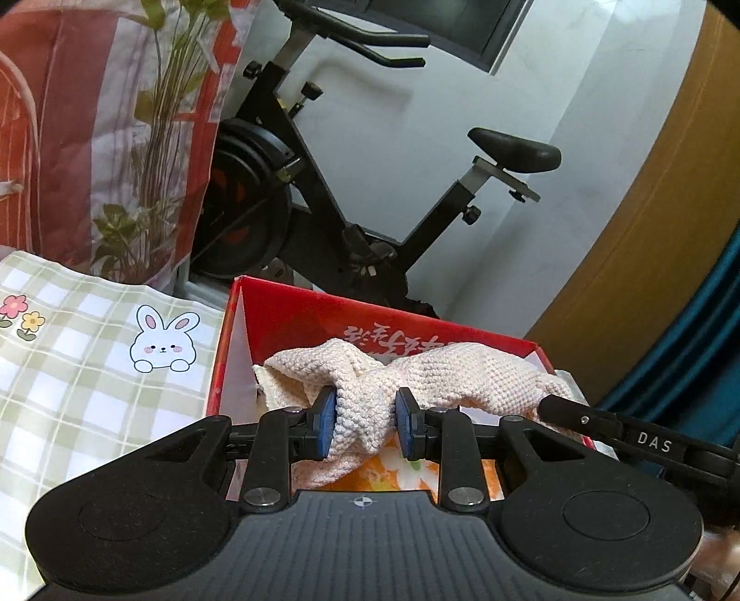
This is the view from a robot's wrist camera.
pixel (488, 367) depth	18.0 centimetres
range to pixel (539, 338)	69.6 centimetres
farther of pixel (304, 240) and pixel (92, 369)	pixel (304, 240)
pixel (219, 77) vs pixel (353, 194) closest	pixel (219, 77)
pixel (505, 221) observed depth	112.3 centimetres
